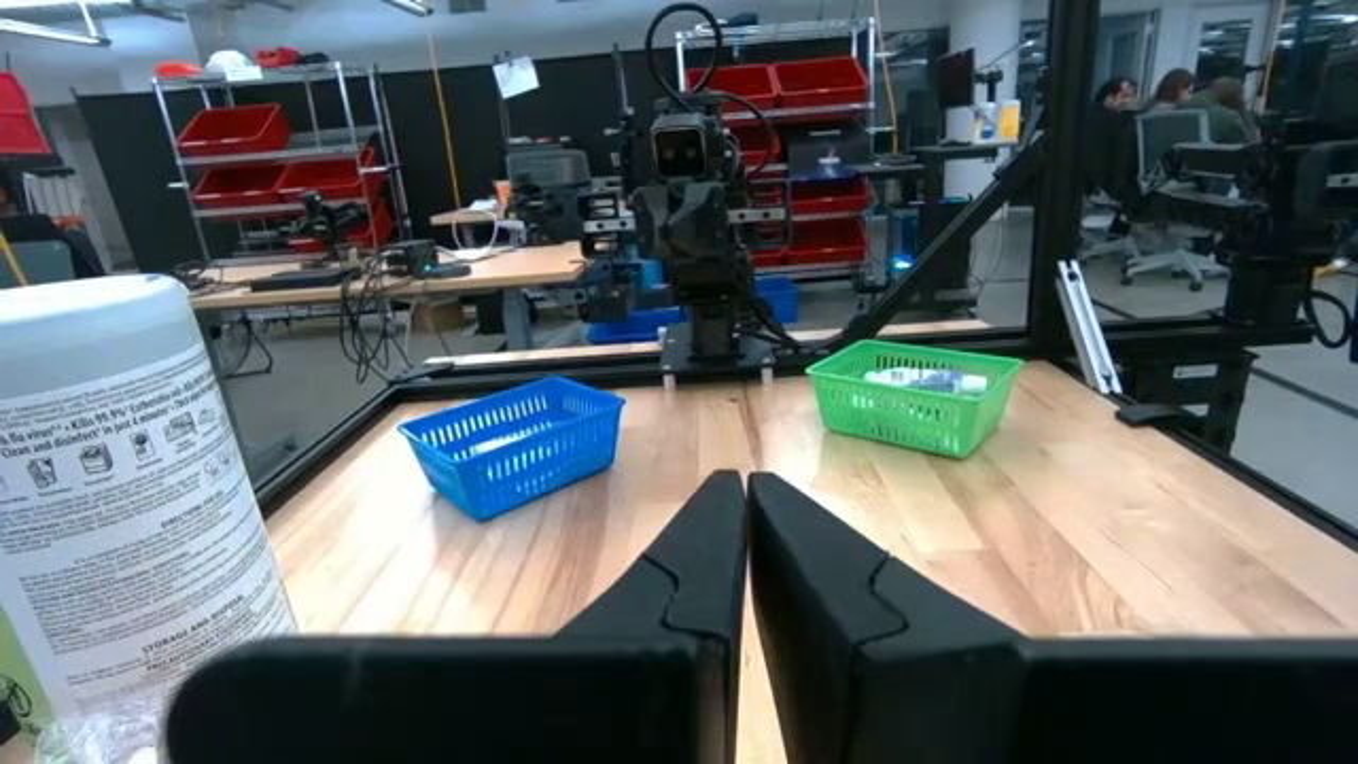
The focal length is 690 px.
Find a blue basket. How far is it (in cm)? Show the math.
Location: (520, 442)
Edges: (428, 476), (618, 416)
Size in the image = √((618 - 428)² + (476 - 416)²) = 199 px
Actual size ≈ 15.2 cm
Depth = focal length × actual size / size in the image = 690 × 15.2 / 199 = 52.7 cm
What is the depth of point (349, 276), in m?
2.098
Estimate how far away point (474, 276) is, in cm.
203.1
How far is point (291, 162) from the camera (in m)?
3.738
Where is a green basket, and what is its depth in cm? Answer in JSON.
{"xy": [941, 423], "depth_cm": 53.4}
